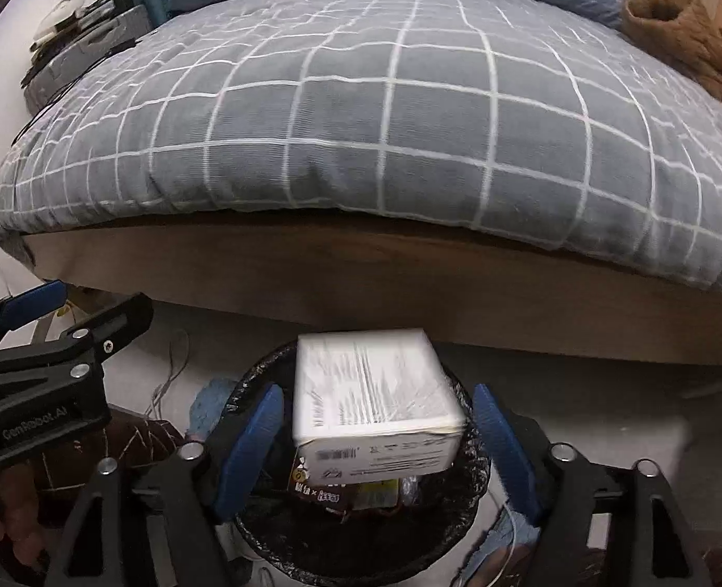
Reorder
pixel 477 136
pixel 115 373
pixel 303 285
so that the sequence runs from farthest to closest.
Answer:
pixel 115 373 > pixel 303 285 > pixel 477 136

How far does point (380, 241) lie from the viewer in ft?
0.626

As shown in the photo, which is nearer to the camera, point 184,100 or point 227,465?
point 227,465

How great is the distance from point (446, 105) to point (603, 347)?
27.5 centimetres

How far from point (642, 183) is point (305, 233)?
201 millimetres

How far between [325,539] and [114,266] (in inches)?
16.31

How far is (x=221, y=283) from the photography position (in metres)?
0.287

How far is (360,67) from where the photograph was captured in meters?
0.132

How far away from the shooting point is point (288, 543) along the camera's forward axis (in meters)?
0.274

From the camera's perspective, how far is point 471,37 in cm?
13.6

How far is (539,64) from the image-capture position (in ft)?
0.395

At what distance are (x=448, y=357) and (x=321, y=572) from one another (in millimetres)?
434

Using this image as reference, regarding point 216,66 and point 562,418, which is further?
point 562,418

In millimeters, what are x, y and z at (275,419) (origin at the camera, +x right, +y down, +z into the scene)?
(-31, 44, 104)

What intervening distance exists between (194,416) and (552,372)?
70.3cm

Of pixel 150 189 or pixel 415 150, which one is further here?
pixel 150 189

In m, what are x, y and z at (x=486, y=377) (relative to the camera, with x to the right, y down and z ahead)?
(0.233, 0.156, 0.548)

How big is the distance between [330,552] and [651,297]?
1.343 feet

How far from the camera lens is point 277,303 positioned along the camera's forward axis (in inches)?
11.92

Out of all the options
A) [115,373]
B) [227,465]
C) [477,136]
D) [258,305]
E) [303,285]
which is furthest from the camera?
[115,373]

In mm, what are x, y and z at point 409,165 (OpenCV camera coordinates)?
(21, -57, 133)

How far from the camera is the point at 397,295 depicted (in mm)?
246

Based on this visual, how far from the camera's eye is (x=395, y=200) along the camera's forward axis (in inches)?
5.71
